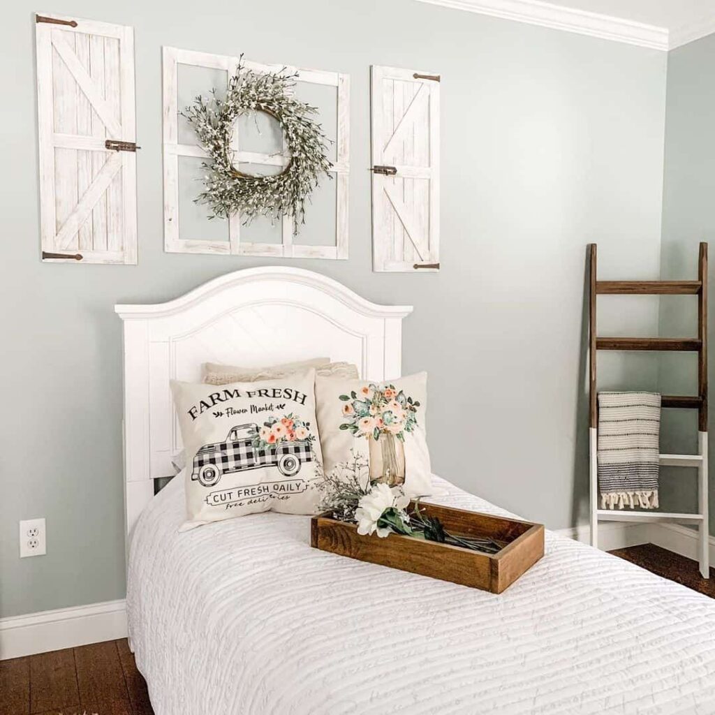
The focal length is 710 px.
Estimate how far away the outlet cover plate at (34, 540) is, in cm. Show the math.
Edge pixels: (33, 519), (33, 557)
Actual size ≈ 13.6 cm
Size in the image = 557 − 519 = 38 px
Distance = focal length × actual size ÷ size in the image = 710 × 13.6 ÷ 38 = 254.1 cm
